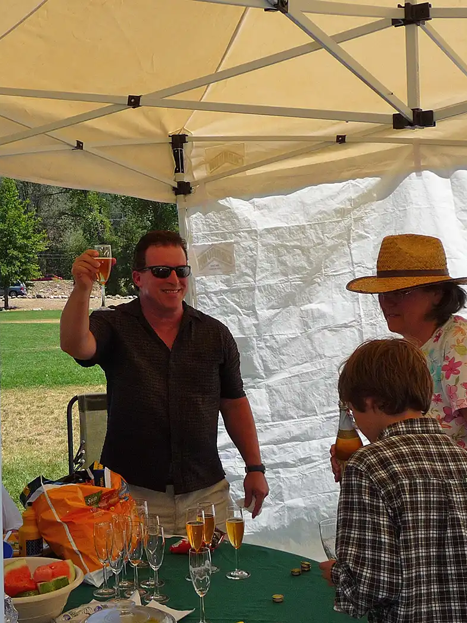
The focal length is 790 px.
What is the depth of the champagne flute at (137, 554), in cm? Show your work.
Endpoints: (136, 510), (140, 596)
Actual size ≈ 20.5 cm
Size in the image = √((140 − 136)² + (596 − 510)²) = 86 px
Distance from the camera = focal length × actual size / size in the image = 790 × 20.5 / 86 = 188.3 cm
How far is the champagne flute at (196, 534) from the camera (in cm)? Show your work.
Endpoints: (193, 506), (194, 554)
Actual size ≈ 10.8 cm
Size in the image = √((194 − 193)² + (554 − 506)²) = 48 px
Distance from the camera = focal length × actual size / size in the image = 790 × 10.8 / 48 = 177.8 cm
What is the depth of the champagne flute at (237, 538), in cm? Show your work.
Endpoints: (231, 499), (232, 579)
Actual size ≈ 20.0 cm
Size in the image = √((232 − 231)² + (579 − 499)²) = 80 px
Distance from the camera = focal length × actual size / size in the image = 790 × 20.0 / 80 = 197.5 cm
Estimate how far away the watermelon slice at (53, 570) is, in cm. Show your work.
Endpoints: (32, 575), (70, 567)
Actual size ≈ 9.2 cm
Size in the image = √((70 − 32)² + (575 − 567)²) = 39 px
Distance from the camera = focal length × actual size / size in the image = 790 × 9.2 / 39 = 186.4 cm
